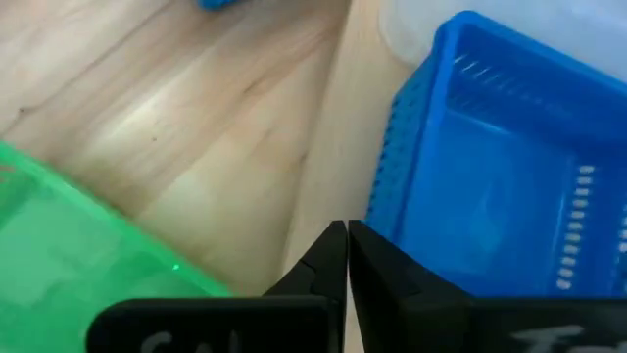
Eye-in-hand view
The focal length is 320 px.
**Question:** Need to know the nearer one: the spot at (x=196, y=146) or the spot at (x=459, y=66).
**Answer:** spot at (x=459, y=66)

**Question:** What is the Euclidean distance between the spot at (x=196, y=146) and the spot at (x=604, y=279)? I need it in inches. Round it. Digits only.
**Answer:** 10

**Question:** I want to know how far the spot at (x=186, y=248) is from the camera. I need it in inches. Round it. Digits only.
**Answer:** 8

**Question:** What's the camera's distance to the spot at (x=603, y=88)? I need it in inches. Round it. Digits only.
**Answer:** 6

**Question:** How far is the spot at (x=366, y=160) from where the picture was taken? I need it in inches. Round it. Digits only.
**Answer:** 7

